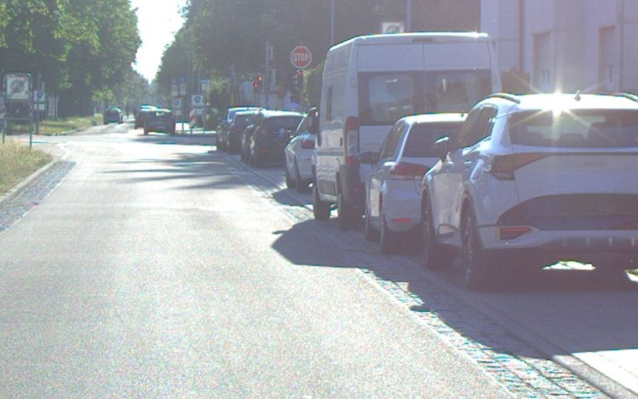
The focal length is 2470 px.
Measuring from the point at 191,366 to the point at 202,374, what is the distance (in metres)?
0.25

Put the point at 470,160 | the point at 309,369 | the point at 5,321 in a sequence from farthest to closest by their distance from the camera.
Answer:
the point at 470,160, the point at 5,321, the point at 309,369

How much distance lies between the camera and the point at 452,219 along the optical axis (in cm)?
2298

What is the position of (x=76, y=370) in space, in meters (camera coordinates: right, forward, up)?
(-1.39, 14.14, -0.97)

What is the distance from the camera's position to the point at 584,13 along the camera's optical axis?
188ft

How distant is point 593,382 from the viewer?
14.5 m

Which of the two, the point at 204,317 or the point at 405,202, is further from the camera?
the point at 405,202

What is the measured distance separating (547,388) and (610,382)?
48 cm

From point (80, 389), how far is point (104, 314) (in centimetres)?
478

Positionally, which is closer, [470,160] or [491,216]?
[491,216]

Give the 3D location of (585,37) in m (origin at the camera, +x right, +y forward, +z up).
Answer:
(6.14, 57.34, 3.72)

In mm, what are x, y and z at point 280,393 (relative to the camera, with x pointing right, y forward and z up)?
(-208, 13230, -1032)

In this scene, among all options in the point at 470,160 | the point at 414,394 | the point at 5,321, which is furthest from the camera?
the point at 470,160

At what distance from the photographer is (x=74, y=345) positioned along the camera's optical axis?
15.5 metres

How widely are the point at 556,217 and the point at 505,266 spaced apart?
692 mm

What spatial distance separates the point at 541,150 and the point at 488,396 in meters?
6.87

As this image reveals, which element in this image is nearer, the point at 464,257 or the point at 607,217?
the point at 607,217

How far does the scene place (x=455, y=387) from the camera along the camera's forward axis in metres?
13.9

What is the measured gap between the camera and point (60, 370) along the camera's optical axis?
1414 centimetres

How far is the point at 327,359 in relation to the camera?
14968 mm

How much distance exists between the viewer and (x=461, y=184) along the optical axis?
2227cm

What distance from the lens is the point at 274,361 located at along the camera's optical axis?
584 inches

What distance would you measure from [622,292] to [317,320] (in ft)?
13.2
